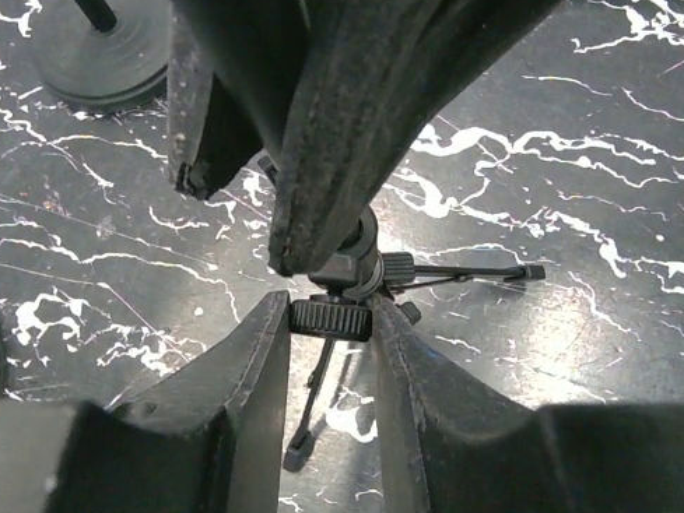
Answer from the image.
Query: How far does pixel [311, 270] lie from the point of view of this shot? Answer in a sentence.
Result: It's 7.5 cm away.
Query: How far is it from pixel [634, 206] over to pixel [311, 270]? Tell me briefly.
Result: Roughly 29.6 cm.
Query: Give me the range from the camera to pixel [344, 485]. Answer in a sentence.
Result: It's 27.9 cm away.
